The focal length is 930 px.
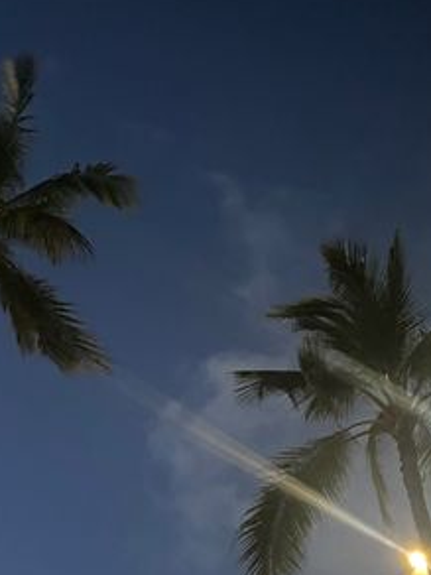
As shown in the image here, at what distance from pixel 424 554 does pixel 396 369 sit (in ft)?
12.1

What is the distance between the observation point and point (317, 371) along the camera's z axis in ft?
60.5

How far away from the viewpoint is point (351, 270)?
18.8 meters

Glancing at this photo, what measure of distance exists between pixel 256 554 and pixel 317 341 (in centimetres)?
459

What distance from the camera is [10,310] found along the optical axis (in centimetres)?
1848

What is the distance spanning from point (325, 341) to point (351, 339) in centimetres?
55

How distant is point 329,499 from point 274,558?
166 cm

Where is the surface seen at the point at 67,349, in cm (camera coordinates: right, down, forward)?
(-288, 122, 1821)

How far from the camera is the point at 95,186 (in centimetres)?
1910

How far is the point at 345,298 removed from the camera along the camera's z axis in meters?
18.9

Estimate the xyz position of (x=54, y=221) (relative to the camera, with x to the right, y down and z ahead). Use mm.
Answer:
(-3153, -1269, 18462)

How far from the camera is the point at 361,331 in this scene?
18434 millimetres

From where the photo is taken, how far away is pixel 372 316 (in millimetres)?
18408

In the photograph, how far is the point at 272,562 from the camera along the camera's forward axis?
16.4 metres

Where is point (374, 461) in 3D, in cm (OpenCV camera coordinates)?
(322, 351, 1864)

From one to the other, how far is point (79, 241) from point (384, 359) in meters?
6.47

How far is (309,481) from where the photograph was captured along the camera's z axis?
17394 mm

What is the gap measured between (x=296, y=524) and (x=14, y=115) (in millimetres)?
9834
